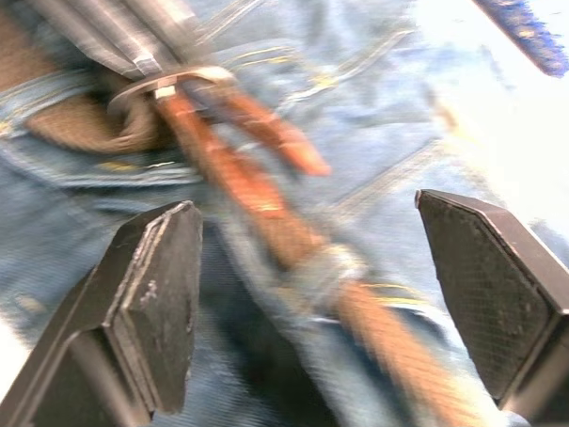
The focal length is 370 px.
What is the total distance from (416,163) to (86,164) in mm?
213

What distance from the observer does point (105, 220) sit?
0.430ft

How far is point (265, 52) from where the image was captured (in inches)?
9.53

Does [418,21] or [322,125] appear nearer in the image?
[322,125]

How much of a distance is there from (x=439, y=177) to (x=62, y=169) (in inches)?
9.38

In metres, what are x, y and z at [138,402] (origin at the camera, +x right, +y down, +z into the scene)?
(-0.026, 0.033, 0.065)

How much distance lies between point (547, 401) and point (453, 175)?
0.793ft

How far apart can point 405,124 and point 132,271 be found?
0.260 meters

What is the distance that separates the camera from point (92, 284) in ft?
0.209

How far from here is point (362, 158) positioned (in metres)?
0.239

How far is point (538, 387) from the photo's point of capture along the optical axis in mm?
64

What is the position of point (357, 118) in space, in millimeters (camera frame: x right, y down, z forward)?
(50, -66, 255)

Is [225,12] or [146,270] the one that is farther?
[225,12]

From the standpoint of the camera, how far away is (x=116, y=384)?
6.1 centimetres

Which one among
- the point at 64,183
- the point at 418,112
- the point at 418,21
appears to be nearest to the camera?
the point at 64,183

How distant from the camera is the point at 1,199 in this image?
0.124m

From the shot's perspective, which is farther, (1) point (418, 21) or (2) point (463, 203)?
(1) point (418, 21)

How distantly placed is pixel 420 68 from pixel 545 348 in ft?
1.042

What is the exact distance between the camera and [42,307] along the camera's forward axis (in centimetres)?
11.9

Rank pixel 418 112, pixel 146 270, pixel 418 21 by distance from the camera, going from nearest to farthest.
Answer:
pixel 146 270 → pixel 418 112 → pixel 418 21

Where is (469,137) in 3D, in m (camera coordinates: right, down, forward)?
(0.162, -0.066, 0.325)

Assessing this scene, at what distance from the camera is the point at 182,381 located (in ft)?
0.251

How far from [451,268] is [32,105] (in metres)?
0.147
